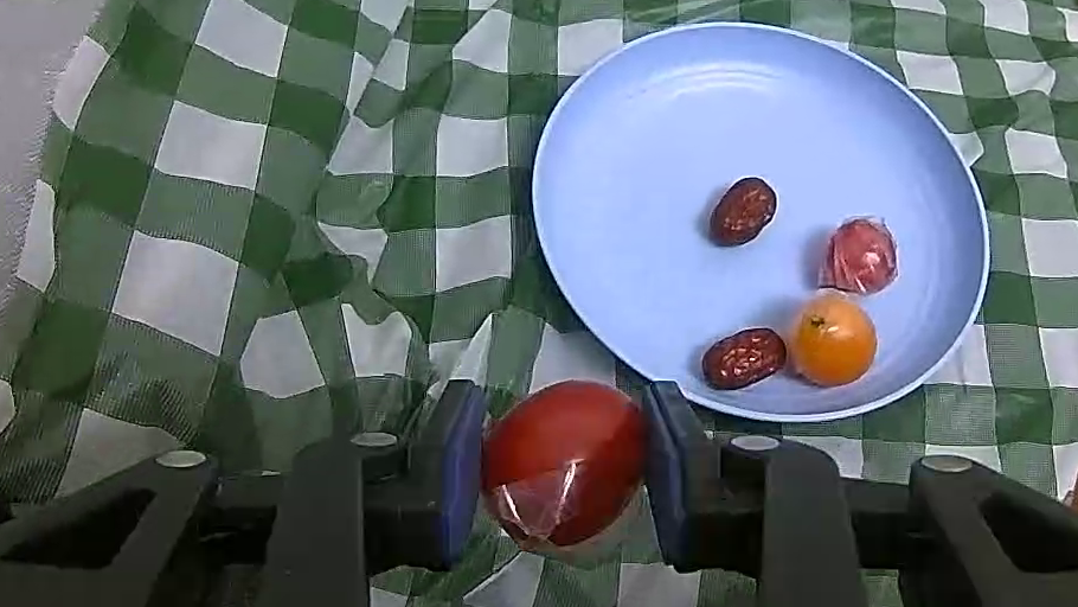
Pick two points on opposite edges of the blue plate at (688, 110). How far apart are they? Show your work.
Actual span ≈ 20.0 cm
Edge pixels: (552, 114), (967, 326)
Apparent span = √((967 − 552)² + (326 − 114)²) = 466 px
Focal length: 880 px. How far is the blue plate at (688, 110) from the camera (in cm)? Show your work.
Distance from the camera = focal length × actual span / apparent span = 880 × 20.0 / 466 = 37.8 cm
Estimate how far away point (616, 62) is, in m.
0.402
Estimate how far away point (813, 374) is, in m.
0.322
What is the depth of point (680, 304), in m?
0.354
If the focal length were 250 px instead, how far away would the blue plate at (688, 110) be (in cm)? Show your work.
Distance from the camera = focal length × actual span / apparent span = 250 × 20.0 / 466 = 10.7 cm
